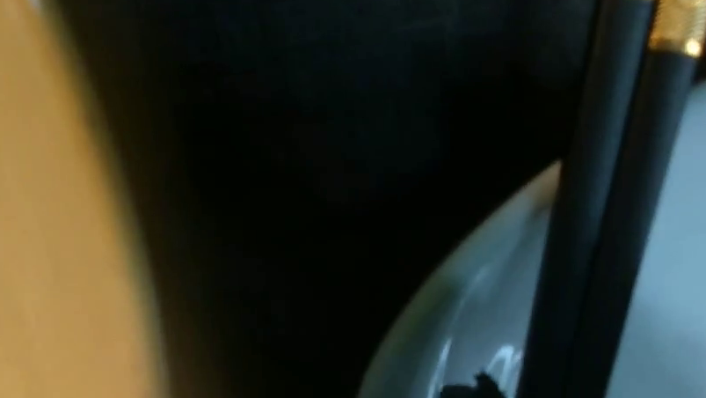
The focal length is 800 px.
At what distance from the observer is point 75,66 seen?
0.462 feet

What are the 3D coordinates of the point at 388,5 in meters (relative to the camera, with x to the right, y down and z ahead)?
(0.006, -0.033, 0.137)

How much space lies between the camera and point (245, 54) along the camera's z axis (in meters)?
0.14

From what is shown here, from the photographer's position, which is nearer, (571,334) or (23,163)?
(571,334)

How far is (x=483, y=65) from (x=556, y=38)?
1.3cm

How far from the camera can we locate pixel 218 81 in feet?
0.46

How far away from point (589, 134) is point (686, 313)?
0.191 feet

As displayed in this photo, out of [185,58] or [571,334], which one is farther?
[185,58]

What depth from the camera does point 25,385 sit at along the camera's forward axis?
0.15 metres

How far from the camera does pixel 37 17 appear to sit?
139 mm

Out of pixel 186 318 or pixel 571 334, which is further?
pixel 186 318

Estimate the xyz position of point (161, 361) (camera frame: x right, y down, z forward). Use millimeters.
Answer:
(-37, 32, 154)

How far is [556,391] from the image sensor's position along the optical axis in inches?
4.55

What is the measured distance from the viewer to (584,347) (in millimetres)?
113

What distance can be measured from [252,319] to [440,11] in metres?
0.07

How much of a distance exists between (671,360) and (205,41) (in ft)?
0.34

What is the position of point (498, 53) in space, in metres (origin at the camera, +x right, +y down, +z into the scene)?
(0.025, -0.025, 0.139)

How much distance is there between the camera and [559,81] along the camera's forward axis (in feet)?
0.46

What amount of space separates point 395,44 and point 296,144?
0.03m

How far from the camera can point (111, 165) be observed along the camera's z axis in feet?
0.48
